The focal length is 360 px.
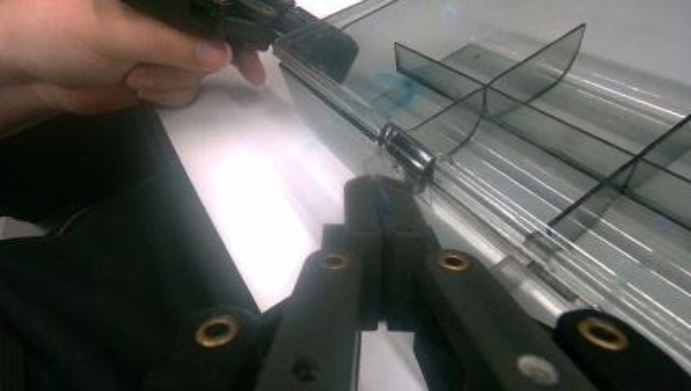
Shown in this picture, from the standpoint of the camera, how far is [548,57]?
16.0 centimetres

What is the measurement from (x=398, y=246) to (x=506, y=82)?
0.383 ft

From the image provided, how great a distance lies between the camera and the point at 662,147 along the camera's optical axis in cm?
13.5

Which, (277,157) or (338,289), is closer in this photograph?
(338,289)

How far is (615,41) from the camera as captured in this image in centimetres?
18.4

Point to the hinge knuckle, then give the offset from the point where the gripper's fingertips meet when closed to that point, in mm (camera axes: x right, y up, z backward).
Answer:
[406,150], offset (9, 20, 7)

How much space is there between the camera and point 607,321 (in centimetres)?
5.6

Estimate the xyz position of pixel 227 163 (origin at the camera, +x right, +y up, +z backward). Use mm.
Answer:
(-63, 17, -189)

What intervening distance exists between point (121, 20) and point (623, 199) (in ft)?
0.767

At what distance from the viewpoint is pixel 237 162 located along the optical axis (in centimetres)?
18.8

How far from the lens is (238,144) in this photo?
198 mm

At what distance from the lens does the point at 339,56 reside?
0.174 meters

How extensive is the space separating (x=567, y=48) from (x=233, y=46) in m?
0.174

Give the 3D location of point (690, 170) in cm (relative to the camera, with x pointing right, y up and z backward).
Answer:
(12.5, 0.9, -12.8)

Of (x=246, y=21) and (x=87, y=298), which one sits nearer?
(x=246, y=21)

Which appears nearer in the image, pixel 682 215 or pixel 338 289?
pixel 338 289

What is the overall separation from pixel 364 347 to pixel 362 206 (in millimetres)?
50

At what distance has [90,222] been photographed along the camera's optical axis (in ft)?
0.836
